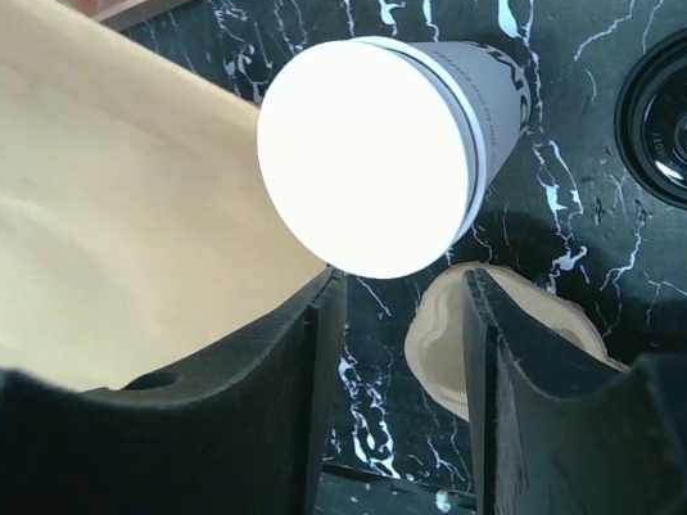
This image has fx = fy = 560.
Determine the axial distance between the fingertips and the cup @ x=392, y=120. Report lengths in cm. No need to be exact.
6
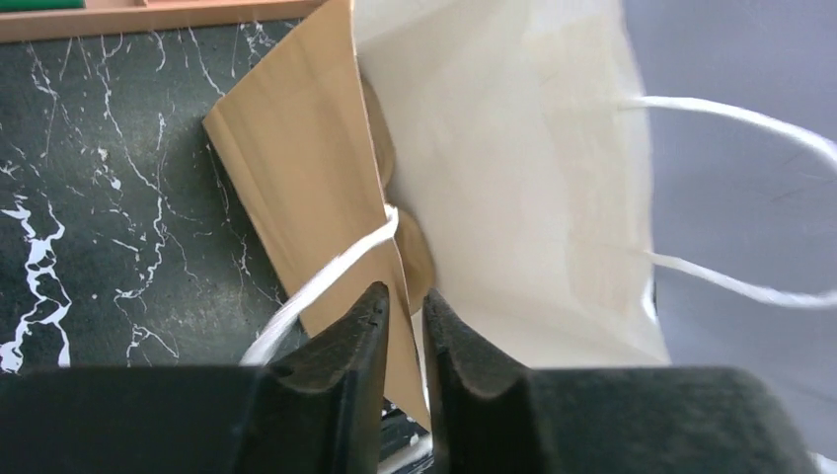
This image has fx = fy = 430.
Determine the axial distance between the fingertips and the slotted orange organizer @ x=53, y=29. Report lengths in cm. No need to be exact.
19
